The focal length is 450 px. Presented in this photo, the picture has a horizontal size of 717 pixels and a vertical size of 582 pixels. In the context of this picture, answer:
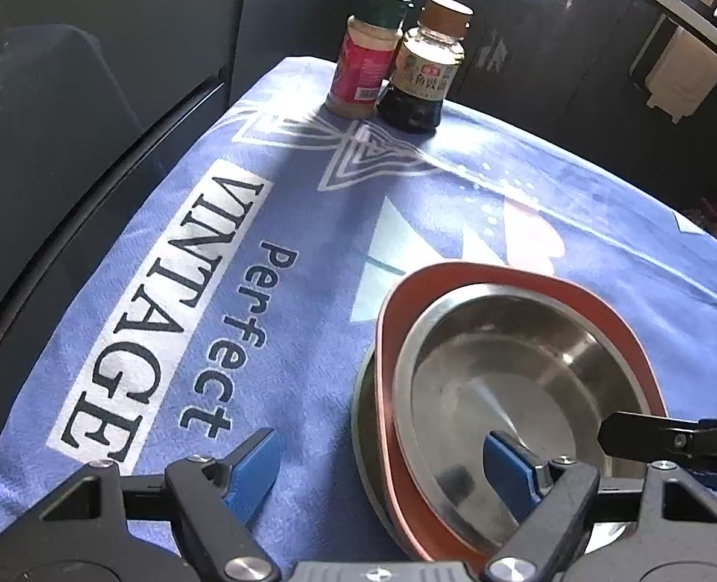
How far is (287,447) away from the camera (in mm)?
156

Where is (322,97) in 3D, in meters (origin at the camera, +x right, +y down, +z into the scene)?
(-0.028, -0.147, 0.322)

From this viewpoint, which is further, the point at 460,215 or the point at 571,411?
the point at 460,215

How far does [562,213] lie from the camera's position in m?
0.306

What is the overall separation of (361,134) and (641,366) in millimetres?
224

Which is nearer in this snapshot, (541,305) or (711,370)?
(541,305)

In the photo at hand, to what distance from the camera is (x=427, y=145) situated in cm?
30.9

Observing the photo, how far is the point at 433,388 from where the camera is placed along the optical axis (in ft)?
0.544

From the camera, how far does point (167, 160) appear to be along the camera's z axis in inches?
18.40

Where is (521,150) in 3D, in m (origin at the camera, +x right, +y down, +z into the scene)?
(0.133, -0.119, 0.345)

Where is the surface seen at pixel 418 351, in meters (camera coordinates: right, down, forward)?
(0.020, 0.021, 0.152)

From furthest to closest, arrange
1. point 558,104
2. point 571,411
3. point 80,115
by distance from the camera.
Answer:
point 558,104, point 80,115, point 571,411

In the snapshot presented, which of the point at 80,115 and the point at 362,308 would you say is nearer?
the point at 362,308

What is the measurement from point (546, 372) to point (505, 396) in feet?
0.074

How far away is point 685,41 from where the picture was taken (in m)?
0.831

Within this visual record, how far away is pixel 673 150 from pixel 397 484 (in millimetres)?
1513

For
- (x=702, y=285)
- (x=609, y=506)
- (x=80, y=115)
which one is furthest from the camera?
(x=702, y=285)

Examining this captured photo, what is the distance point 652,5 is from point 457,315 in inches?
53.08

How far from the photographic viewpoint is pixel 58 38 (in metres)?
0.219

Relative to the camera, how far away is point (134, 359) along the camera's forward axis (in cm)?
15.7

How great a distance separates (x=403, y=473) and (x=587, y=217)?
27.4 cm

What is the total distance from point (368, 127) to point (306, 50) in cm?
70.6

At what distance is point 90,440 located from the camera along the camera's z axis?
0.134m
